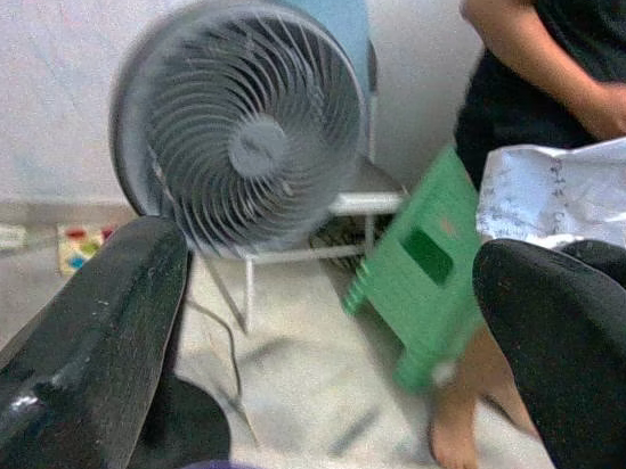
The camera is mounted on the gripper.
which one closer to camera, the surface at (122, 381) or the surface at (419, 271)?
The surface at (122, 381).
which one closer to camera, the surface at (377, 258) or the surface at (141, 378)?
The surface at (141, 378).
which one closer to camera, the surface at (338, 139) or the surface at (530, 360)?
The surface at (530, 360).
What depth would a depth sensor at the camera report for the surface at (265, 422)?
96.7 cm.
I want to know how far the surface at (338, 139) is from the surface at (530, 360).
44.6 cm.
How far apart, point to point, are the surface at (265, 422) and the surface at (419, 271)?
49.7 cm.
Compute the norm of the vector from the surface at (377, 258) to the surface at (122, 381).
119.0 cm.
